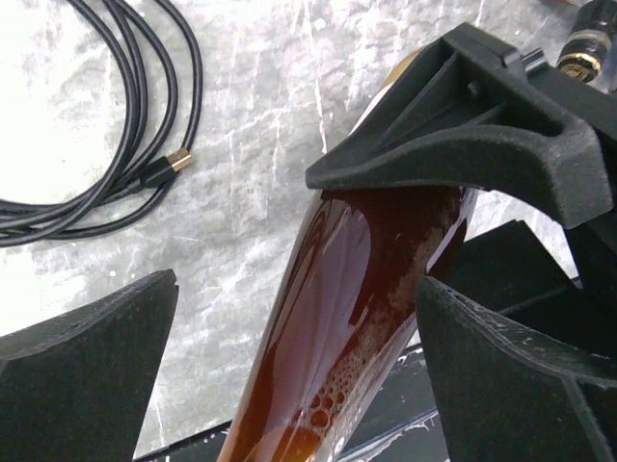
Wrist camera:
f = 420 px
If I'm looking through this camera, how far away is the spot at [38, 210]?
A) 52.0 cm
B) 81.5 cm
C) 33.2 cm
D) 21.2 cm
D) 21.2 cm
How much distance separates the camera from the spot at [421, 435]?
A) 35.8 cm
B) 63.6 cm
A) 35.8 cm
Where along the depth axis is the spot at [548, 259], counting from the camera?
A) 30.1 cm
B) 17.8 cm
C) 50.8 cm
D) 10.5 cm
B) 17.8 cm
